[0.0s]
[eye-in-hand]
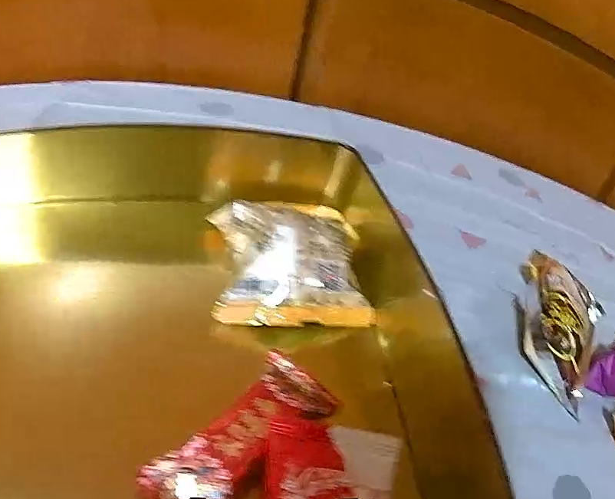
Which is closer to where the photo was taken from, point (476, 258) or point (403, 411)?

point (403, 411)

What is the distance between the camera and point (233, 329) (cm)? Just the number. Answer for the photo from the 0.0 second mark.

21.1

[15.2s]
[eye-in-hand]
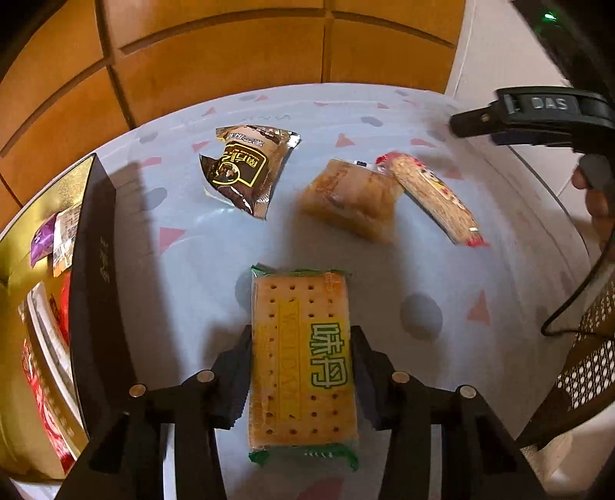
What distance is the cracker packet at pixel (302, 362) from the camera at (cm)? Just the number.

9.9

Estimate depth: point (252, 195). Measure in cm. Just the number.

16.8

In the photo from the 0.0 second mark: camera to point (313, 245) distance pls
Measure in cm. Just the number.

22.2

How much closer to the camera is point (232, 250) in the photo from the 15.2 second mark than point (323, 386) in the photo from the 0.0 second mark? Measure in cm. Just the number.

4.3

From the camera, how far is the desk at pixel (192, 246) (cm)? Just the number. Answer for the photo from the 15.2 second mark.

15.7

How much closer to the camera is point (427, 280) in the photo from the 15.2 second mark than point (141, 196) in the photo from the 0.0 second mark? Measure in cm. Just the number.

12.2

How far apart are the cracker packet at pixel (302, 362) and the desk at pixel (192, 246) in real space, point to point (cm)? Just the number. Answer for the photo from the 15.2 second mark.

11.4

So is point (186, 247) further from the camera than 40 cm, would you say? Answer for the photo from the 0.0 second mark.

No

